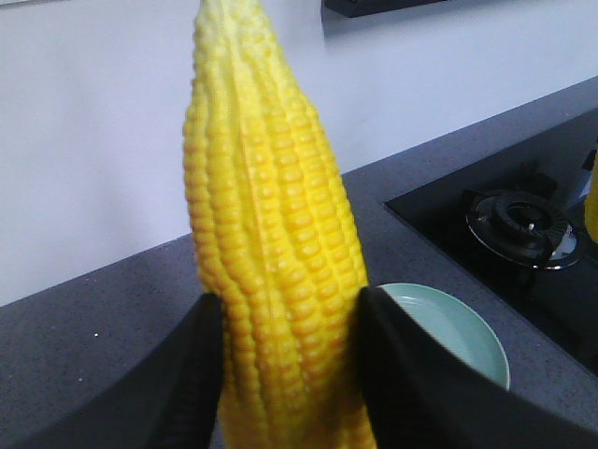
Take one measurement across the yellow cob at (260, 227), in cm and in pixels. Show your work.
Physical span: about 4.1 cm
Endpoints: (194, 238), (350, 214)
Span in the image = sqrt((350 - 194)^2 + (238 - 214)^2) = 158 px
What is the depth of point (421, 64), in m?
0.758
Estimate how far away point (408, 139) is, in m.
0.855
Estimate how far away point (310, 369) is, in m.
0.110
